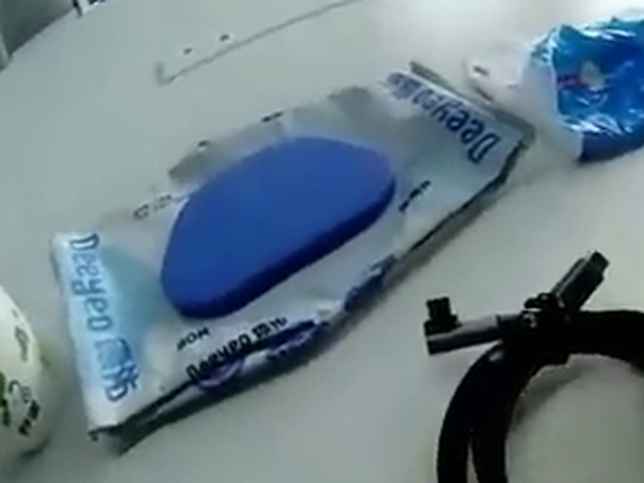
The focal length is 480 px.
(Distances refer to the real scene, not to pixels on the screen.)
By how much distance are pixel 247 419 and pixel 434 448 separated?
0.067 metres

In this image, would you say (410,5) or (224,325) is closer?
(224,325)

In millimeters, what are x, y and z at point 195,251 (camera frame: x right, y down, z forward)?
(-55, 3, 200)

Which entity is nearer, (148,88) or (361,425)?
(361,425)

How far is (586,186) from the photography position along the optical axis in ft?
0.608

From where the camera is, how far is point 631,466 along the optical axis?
0.357 feet

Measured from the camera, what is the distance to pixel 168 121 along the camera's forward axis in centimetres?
31.2

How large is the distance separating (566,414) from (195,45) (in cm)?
40.9

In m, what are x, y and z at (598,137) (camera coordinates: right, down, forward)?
(0.123, -0.052, 0.189)

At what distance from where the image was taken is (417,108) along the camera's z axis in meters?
0.221

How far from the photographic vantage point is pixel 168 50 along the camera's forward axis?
0.413 m

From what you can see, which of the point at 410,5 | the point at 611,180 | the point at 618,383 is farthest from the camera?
the point at 410,5

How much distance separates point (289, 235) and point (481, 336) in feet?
0.287

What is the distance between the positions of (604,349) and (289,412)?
110 millimetres

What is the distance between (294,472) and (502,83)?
0.219 metres

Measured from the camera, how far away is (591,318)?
13.3 centimetres

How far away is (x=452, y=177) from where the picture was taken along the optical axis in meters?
0.193

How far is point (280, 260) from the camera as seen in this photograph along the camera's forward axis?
187 millimetres

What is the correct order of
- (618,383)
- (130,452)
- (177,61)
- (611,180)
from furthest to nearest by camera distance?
(177,61)
(611,180)
(130,452)
(618,383)

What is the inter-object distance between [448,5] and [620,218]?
25.1cm

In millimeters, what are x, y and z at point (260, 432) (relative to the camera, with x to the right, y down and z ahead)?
(-25, 63, 154)

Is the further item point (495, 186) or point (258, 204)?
point (258, 204)

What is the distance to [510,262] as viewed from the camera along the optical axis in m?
0.170
